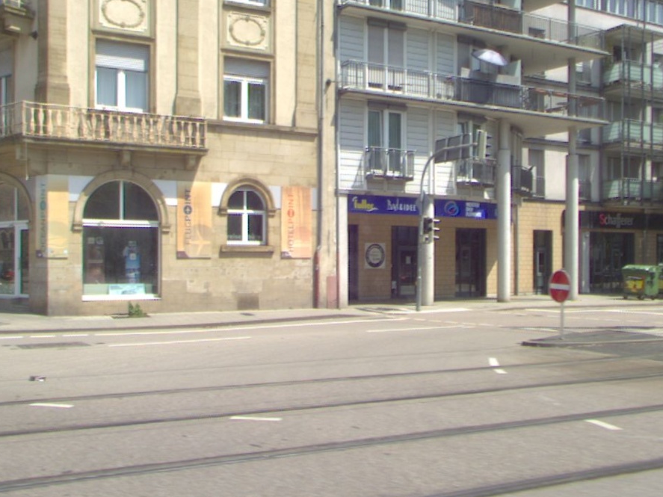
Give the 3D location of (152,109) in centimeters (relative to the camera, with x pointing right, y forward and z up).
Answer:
(-530, 2148, 394)

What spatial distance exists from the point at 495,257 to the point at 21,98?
2112 centimetres

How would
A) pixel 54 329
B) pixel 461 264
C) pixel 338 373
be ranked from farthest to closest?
pixel 461 264, pixel 54 329, pixel 338 373

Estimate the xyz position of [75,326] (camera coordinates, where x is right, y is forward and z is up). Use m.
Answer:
(-6.60, 18.57, -1.93)

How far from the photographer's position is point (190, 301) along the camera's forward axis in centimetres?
2194

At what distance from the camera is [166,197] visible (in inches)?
851

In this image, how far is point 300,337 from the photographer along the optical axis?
51.8 feet

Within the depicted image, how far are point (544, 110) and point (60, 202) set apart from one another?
78.1 ft

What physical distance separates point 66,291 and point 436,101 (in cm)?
1405

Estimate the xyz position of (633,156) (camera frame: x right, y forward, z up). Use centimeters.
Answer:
(1545, 3838, 455)

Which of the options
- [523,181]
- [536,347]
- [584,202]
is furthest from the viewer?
[584,202]

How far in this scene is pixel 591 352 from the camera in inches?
498

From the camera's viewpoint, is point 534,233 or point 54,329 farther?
point 534,233

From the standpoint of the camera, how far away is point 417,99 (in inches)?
1011

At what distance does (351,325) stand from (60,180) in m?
8.93

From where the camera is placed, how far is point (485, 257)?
109 feet

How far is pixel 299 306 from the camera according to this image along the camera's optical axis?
937 inches

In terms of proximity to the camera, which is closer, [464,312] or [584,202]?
[464,312]

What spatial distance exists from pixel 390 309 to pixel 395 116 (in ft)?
21.7

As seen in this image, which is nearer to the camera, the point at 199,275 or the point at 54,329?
the point at 54,329

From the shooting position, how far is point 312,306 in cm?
2403

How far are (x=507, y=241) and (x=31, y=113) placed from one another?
17.8 m

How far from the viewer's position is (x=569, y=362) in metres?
11.5
